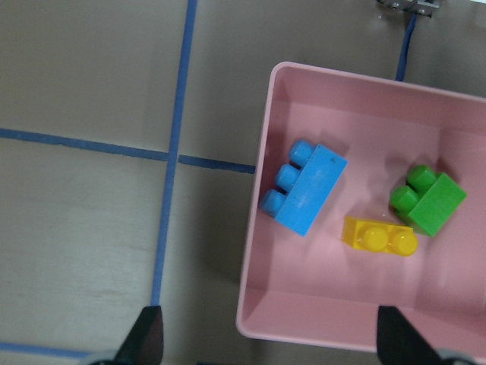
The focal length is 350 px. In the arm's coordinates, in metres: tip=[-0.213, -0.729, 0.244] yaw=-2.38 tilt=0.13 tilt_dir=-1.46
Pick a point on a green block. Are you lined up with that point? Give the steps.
Green block: at (426, 203)
Where the gripper would land: (247, 248)
Error right in the image ≈ 0.199 m
Error up in the image ≈ 0.030 m
Image right, in the arm's axes = (cos(yaw), sin(yaw)) = (cos(-2.38), sin(-2.38)) = (-0.724, -0.690)
Image up, in the arm's axes = (-sin(yaw), cos(yaw)) = (0.690, -0.724)
Move = error right × image right + error up × image up = 0.199 × (-0.724, -0.690) + 0.030 × (0.690, -0.724) = (-0.123, -0.159) m
Goal = tip + move = (-0.213, -0.729) + (-0.123, -0.159) = (-0.336, -0.888) m
Distance to move = √((-0.123)² + (-0.159)²) = 0.201 m
Lined up (within 0.02 m)? 0.201 ≥ 0.02, so no
